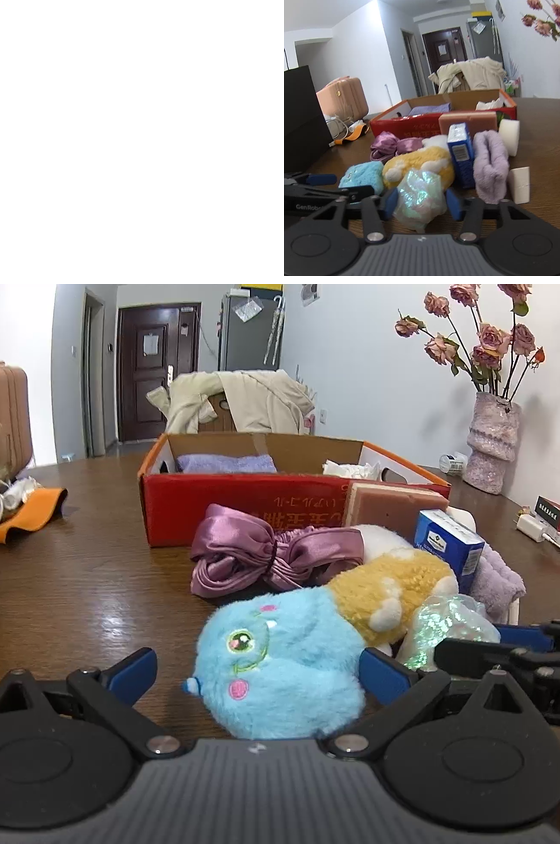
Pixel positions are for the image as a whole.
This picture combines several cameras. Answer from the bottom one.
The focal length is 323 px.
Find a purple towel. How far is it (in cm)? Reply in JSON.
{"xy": [226, 462], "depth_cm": 43.4}
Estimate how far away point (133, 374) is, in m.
3.682
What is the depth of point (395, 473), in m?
0.417
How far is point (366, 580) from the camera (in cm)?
17.7
